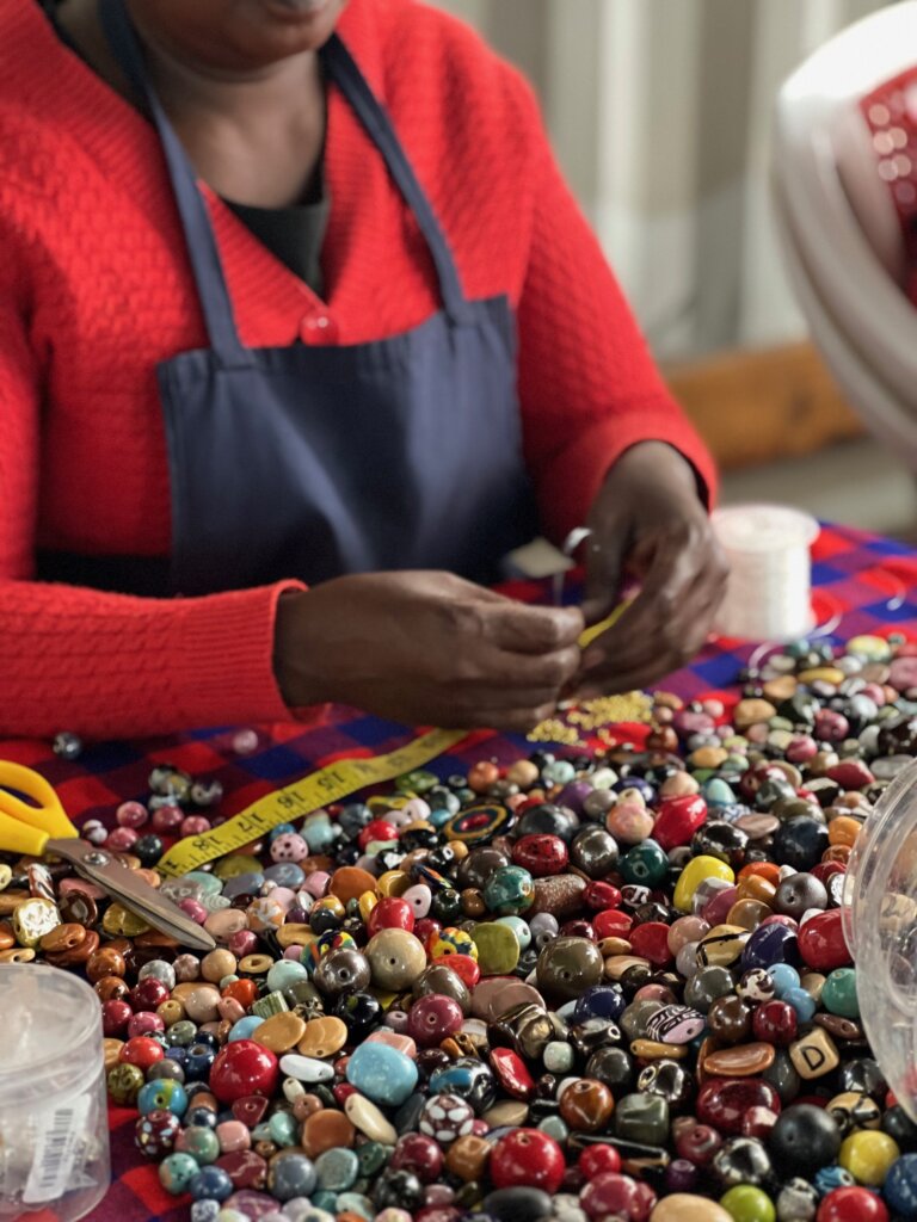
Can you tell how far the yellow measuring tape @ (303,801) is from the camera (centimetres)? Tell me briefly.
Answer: Somewhere near 104.8 cm.
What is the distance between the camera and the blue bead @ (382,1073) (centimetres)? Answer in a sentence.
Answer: Its depth is about 85.0 cm.
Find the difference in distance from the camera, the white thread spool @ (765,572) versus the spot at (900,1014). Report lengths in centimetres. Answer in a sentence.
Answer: It's 37.4 cm farther away.
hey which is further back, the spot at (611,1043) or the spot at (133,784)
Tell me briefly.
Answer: The spot at (133,784).
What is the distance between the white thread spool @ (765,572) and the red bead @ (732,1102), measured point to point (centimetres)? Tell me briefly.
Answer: Looks like 39.8 cm.
